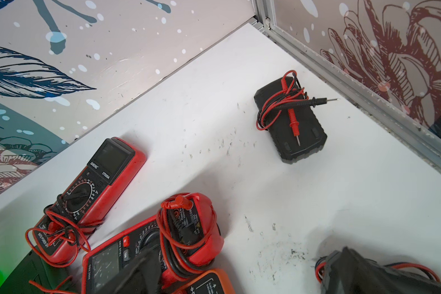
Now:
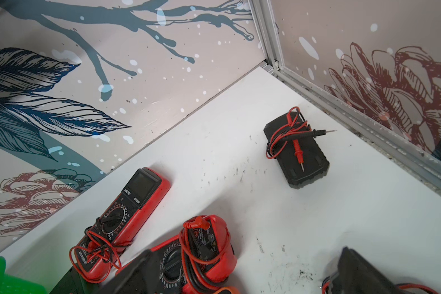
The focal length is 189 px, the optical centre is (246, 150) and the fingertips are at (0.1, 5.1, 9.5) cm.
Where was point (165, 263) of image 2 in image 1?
[142, 246]
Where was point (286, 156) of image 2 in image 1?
[280, 127]
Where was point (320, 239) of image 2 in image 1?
[313, 217]
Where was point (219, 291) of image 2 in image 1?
[204, 275]
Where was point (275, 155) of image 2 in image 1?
[267, 126]
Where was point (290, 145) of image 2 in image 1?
[285, 115]
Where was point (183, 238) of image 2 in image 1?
[161, 220]
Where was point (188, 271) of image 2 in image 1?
[168, 255]
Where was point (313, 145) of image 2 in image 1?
[310, 116]
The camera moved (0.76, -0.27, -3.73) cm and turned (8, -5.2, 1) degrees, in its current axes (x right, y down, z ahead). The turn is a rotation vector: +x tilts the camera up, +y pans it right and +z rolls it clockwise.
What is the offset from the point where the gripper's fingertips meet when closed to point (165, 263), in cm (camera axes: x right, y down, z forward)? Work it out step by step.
Same point in image 1: (142, 246)
Lens distortion: small, but non-square pixels can throw off triangulation
Estimated depth ≈ 25.2 cm
Right of the camera ≈ -10.9 cm
Down from the camera ≈ 14.0 cm
From the fingertips = (right, down, depth) - fingertips = (-10.9, 14.0, 25.2) - (0.1, 5.1, 9.5) = (-11.0, 8.9, 15.7) cm
Between the fingers? no
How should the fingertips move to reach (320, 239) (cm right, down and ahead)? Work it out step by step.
Same point in image 1: (313, 217)
Lens distortion: small
Without the rotation = (313, 217) rotated by (-8, 5.2, -1) degrees = (340, 250)
Disparity in x = 340 - 320 = 20 px
Pixels from centre = 340 - 246 = 94 px
Depth = (focal length × move right - pixels from centre × move ahead) / disparity = (189 × 0.76 - 94 × (-3.73)) / 20 = (143.64 - (-350.62)) / 20 = 494.26 / 20 = 24.7 cm
Right of the camera ≈ 9.6 cm
Down from the camera ≈ 10.9 cm
From the fingertips = (right, down, depth) - fingertips = (9.6, 10.9, 24.7) - (0.1, 5.1, 9.5) = (9.5, 5.8, 15.2) cm
Between the fingers? no
